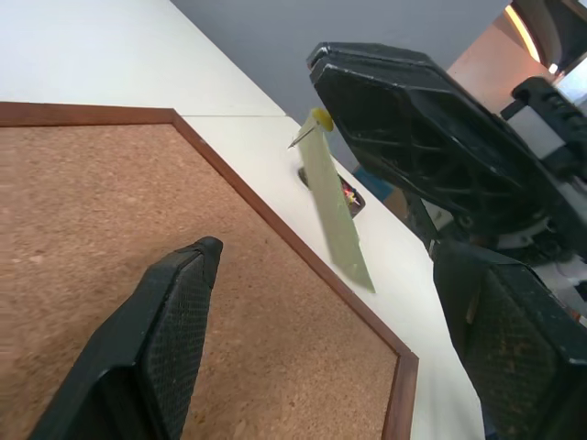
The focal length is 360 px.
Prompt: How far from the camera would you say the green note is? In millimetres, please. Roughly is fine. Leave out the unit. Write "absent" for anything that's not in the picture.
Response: 104

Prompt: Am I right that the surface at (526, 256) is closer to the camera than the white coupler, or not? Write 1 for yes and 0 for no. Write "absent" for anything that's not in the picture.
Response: absent

